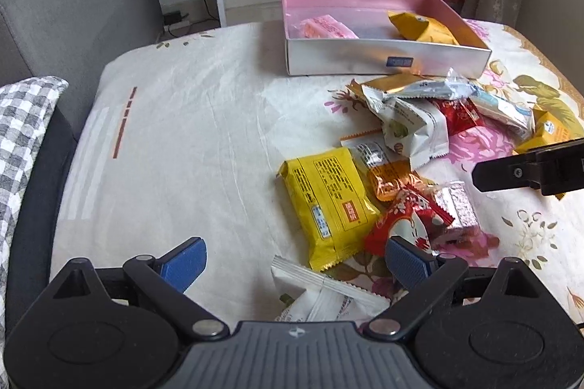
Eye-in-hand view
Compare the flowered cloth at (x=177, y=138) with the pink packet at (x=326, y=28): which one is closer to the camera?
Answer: the flowered cloth
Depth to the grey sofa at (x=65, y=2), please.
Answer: 33.0 centimeters
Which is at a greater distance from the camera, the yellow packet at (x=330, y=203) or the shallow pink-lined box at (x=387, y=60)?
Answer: the shallow pink-lined box
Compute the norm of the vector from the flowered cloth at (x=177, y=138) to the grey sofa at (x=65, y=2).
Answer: 37.9 centimeters
